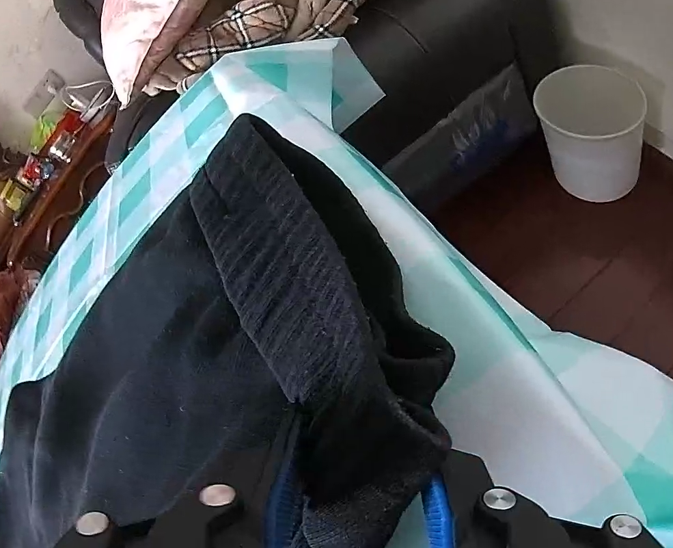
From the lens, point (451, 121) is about 72 centimeters away.
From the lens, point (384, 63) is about 60 centimeters away.
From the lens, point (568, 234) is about 76 centimeters away.
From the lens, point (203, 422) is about 16 centimeters away.
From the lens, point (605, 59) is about 65 centimeters away.
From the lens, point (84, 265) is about 41 centimeters away.
